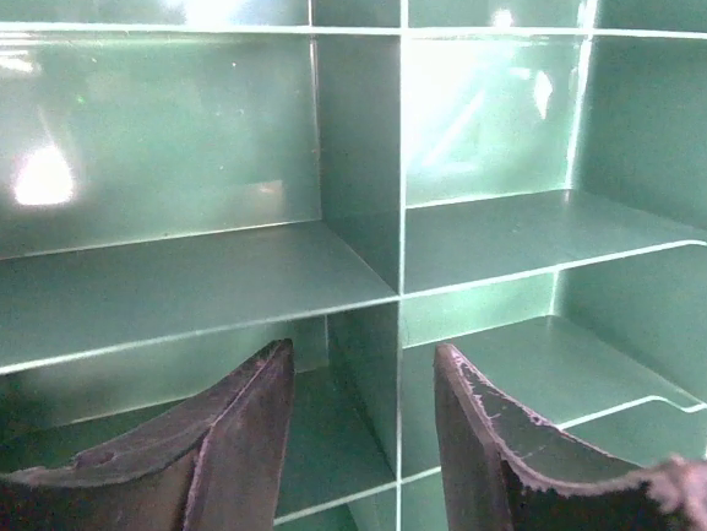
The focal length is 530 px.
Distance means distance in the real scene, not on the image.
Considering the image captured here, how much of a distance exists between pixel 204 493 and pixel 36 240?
0.12 meters

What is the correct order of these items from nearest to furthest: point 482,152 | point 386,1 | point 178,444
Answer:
point 178,444 → point 386,1 → point 482,152

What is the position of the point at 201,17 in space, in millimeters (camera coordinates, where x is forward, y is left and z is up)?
(152, 43, 70)

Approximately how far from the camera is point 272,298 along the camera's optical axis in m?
0.13

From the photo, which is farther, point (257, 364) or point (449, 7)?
point (449, 7)

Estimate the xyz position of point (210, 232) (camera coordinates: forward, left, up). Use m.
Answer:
(0.175, 0.046, 0.011)

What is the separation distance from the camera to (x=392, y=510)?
16.1 centimetres

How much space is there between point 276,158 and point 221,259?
4.0cm

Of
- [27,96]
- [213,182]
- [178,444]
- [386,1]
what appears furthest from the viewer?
[213,182]

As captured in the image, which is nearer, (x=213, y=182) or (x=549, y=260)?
(x=549, y=260)

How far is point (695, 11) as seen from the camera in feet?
0.53

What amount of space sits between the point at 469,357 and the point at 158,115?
0.469 ft

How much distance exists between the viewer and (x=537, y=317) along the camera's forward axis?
0.24m

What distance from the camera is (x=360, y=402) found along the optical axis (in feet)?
0.58

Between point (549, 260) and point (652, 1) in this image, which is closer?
point (549, 260)

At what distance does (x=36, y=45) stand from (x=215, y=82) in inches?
1.78

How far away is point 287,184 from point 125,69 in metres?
0.06

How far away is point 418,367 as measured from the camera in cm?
20.8

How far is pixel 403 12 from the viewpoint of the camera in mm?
105

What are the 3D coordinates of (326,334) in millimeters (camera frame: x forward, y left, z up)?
(203, 10, -26)

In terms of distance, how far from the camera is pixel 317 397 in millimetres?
190

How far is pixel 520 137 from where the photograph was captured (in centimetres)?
20.3

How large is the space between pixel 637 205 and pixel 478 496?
153 millimetres
